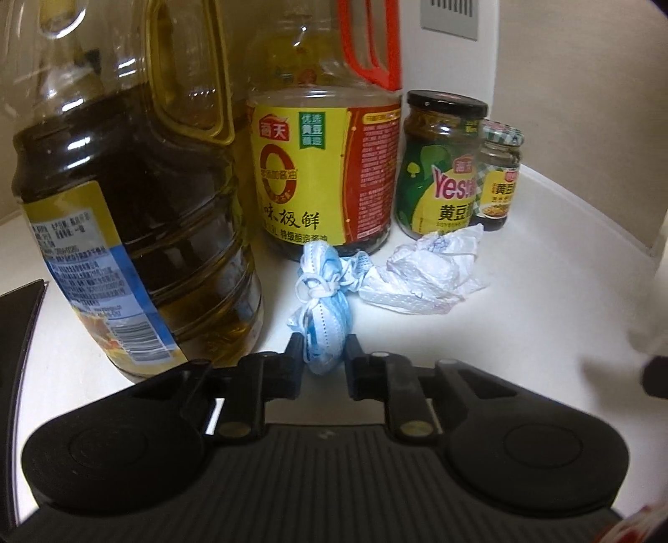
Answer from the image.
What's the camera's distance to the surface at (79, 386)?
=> 14.5 cm or so.
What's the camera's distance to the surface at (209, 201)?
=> 11.8 cm or so.
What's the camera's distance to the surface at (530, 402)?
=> 6.0 cm or so.
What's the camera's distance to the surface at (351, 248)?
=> 22.4 cm or so.
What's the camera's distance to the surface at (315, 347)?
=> 15.3 cm or so.
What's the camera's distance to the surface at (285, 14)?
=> 13.6 cm or so.
